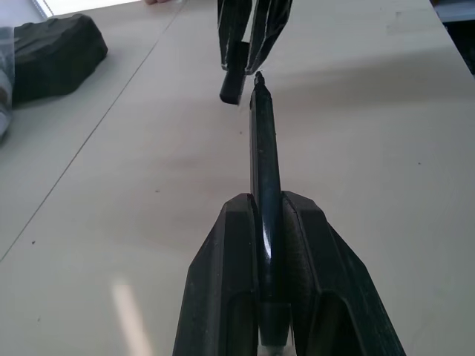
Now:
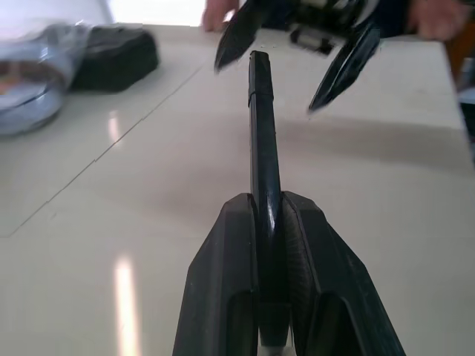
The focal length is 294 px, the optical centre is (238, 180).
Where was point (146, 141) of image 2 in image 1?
[112, 141]
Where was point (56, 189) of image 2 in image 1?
[24, 221]
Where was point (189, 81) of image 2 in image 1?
[144, 62]
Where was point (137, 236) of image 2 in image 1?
[127, 254]
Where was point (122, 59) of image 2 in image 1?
[61, 55]
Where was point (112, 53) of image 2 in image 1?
[47, 50]
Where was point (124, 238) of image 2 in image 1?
[112, 260]
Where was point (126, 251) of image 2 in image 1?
[118, 274]
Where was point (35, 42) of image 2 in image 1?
out of view
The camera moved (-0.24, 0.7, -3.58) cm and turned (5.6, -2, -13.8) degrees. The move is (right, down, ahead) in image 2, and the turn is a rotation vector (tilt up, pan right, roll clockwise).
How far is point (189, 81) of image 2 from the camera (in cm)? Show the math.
Same point in image 1: (144, 62)
Lens distortion: small
Corrected for the turn = (144, 62) rotated by (-5.6, 2, 13.8) degrees = (184, 78)
Parallax in x = 184 − 189 = -5 px, too small to triangulate
Estimated depth ≈ 48.7 cm
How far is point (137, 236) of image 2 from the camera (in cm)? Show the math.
Same point in image 1: (127, 254)
Lens distortion: small
Corrected for the turn = (127, 254) rotated by (-5.6, 2, 13.8) degrees = (118, 256)
Parallax in y = 256 − 236 = 20 px
Pixels from centre = 256 − 180 = 76 px
Depth = (focal length × move down − pixels from centre × move ahead) / parallax = (294 × 0.7 − 76 × (-3.58)) / 20 = (205.8 − (-272.08)) / 20 = 477.88 / 20 = 23.9 cm
